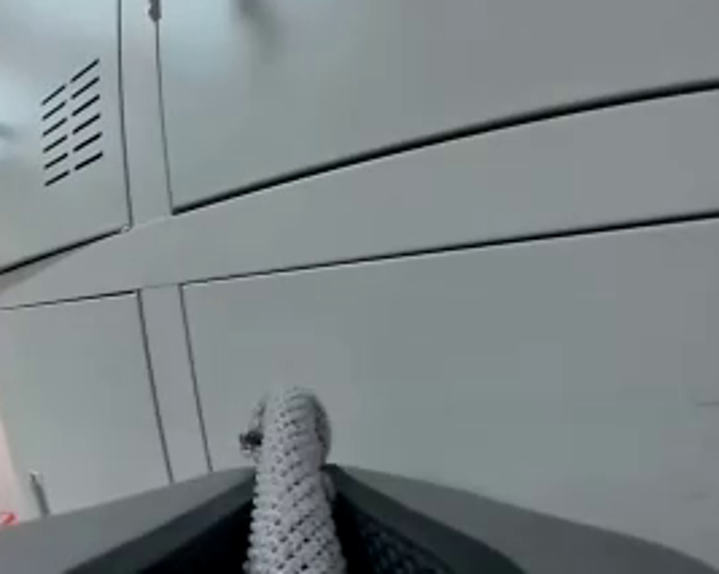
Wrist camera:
**Who's closer to the camera, point x=184, y=125 or point x=267, y=33?**
Point x=267, y=33.

**Compute the depth of point x=391, y=273 in camera coordinates. (Unit: m)**
About 0.120 meters.

**Compute the depth of point x=41, y=109 in camera coordinates. (Unit: m)**
About 0.199 meters.

**From where this photo was taken, how far away is point x=354, y=160? (Unit: m)**
About 0.122 meters.

**Please estimate how far point x=499, y=235 lies from point x=267, y=33. (Unit: m)**
About 0.107 meters.

